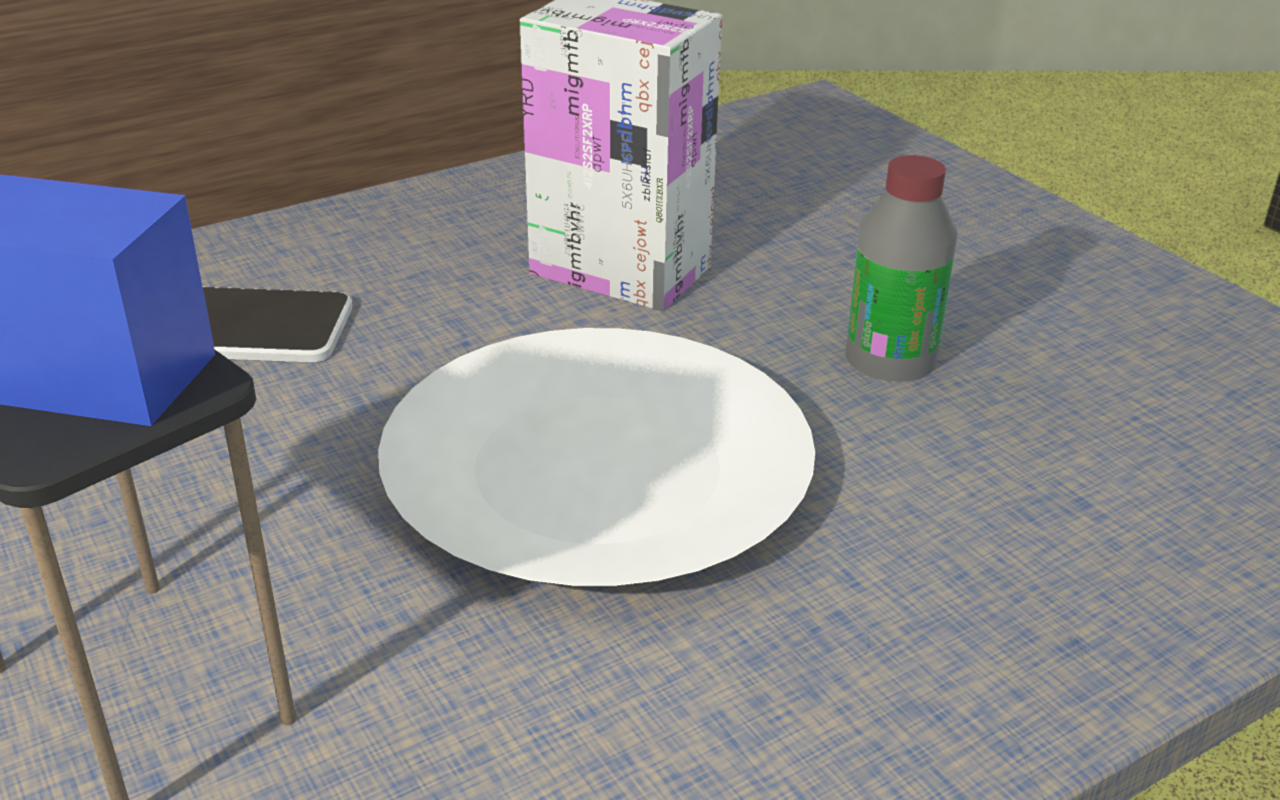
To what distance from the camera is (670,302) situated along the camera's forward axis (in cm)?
82.4

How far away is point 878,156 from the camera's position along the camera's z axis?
101.3cm

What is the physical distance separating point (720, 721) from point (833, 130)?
618 millimetres

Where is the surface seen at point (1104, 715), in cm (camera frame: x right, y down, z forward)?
(19.0, 12.9, 55.5)

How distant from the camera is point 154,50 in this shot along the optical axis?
3.692 feet

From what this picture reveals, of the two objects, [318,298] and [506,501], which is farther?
[318,298]

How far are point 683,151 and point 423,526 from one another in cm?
28.5

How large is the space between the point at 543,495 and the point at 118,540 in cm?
20.0

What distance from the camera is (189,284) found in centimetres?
44.5

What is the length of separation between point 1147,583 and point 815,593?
0.503 ft

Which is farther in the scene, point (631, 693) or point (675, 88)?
point (675, 88)

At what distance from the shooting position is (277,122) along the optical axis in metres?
1.214

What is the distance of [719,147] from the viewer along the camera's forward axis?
1023 mm

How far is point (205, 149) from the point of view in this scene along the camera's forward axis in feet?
3.905

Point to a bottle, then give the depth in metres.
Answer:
[902, 274], 0.721 metres

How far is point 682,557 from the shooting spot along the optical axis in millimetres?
610

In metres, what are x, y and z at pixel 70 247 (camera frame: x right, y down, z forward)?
(-0.170, -0.045, 0.405)

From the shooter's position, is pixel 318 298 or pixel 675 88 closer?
pixel 675 88
